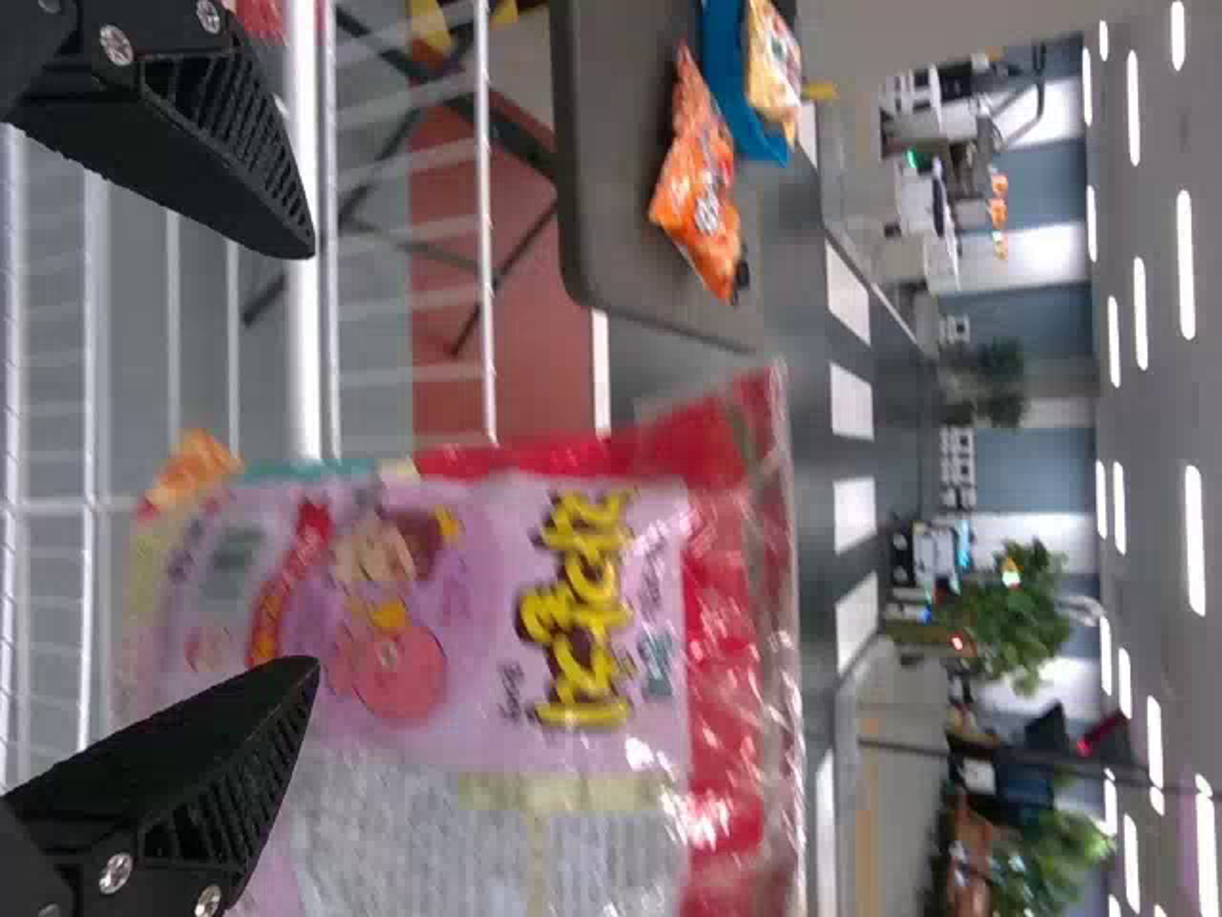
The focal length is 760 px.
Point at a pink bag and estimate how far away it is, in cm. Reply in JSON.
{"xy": [480, 631], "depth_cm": 19.6}
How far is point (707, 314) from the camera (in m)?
1.225
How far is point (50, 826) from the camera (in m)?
0.092
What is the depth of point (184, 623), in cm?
21.7
